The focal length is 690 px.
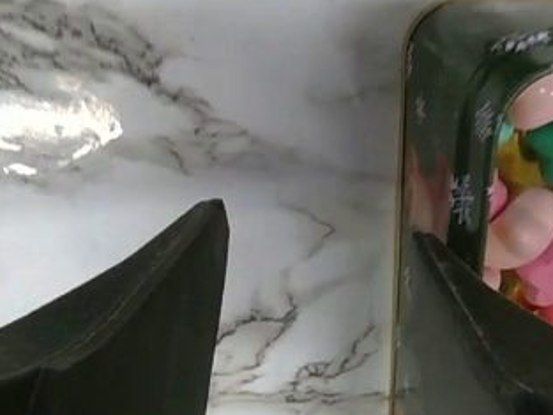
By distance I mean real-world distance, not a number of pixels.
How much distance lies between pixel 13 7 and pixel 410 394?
142 millimetres

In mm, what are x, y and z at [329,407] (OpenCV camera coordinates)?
(17, 61, 215)

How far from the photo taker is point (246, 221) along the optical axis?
182 millimetres

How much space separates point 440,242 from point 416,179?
0.04 m

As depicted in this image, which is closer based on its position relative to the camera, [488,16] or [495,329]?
[495,329]

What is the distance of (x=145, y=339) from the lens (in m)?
0.10

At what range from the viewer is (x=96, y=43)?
15.8 cm

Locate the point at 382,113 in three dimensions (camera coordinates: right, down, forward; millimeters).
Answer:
(27, -24, 172)

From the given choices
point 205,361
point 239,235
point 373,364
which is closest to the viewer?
point 205,361

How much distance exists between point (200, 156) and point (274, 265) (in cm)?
3.8

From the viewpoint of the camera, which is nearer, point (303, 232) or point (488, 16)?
point (488, 16)

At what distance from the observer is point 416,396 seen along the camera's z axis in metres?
0.19

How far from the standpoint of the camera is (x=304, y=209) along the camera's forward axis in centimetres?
18.2

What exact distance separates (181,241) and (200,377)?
0.083ft

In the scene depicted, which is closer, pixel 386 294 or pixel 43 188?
pixel 43 188

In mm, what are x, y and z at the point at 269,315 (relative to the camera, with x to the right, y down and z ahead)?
(-2, 30, 197)

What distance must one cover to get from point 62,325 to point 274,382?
0.12 metres

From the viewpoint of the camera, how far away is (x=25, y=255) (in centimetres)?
18.1

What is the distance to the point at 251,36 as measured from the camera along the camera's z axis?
160mm

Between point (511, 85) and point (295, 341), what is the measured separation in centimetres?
11.0

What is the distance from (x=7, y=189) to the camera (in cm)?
17.2

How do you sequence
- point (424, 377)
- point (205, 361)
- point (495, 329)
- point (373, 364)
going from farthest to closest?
point (373, 364)
point (205, 361)
point (424, 377)
point (495, 329)

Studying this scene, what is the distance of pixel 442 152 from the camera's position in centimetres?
13.9
